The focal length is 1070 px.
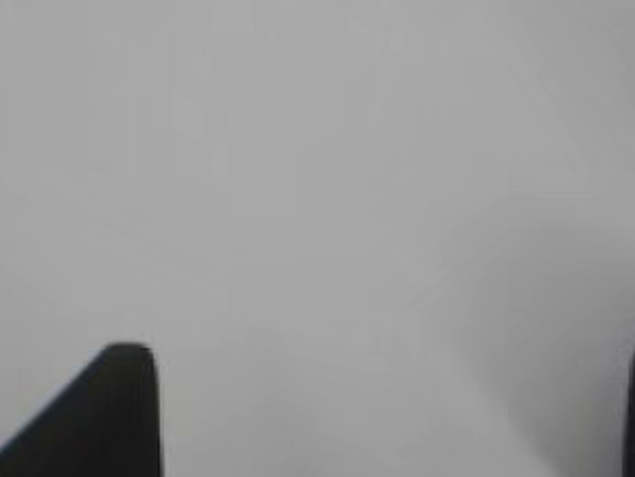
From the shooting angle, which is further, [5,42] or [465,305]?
[5,42]

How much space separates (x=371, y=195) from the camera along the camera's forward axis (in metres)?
0.305

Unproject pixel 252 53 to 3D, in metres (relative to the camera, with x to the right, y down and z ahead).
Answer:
(-0.021, -0.061, 0.351)

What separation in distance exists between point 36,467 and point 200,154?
234 millimetres

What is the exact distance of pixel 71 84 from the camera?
0.354 m

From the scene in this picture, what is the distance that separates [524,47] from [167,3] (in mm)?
128

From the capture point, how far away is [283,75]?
34.2cm

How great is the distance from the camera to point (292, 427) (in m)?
0.263

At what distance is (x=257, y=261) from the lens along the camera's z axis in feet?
0.972

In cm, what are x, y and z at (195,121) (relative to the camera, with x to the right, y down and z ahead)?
(-3.8, -3.6, 33.5)

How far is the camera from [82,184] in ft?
1.062

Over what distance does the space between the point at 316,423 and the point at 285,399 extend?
0.011m

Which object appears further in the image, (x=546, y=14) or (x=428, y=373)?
(x=546, y=14)

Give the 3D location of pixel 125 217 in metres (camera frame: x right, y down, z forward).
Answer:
(-0.055, -0.006, 0.313)

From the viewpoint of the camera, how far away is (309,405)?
26.6 cm

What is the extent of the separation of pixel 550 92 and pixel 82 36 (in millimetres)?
162

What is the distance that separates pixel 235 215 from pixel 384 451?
85 mm

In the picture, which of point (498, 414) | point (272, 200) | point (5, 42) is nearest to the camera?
point (498, 414)

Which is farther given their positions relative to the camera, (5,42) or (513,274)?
(5,42)

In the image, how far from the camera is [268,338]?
0.920ft

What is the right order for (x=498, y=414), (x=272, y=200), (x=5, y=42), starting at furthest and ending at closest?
(x=5, y=42)
(x=272, y=200)
(x=498, y=414)

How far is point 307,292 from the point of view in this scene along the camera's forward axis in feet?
0.943
